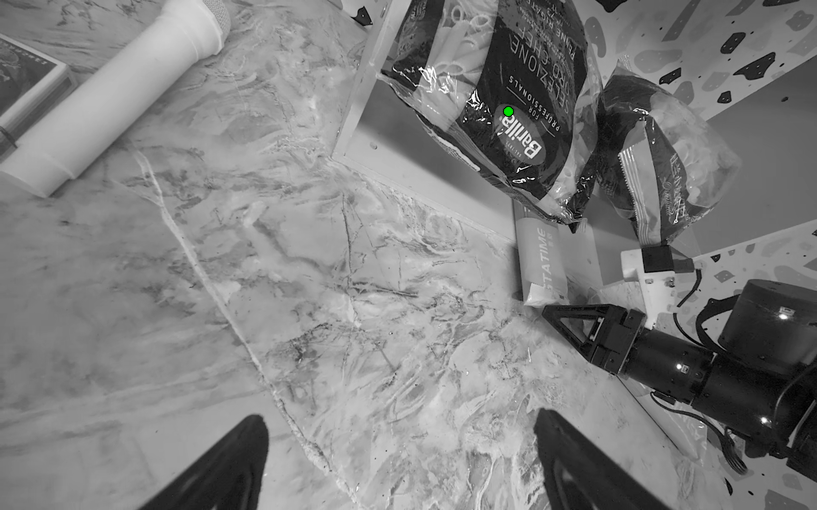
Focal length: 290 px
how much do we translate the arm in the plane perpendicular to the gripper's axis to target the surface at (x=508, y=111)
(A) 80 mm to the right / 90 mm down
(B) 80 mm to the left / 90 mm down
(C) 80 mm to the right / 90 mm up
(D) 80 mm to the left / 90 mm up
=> C
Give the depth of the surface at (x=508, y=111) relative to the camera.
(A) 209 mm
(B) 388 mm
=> A
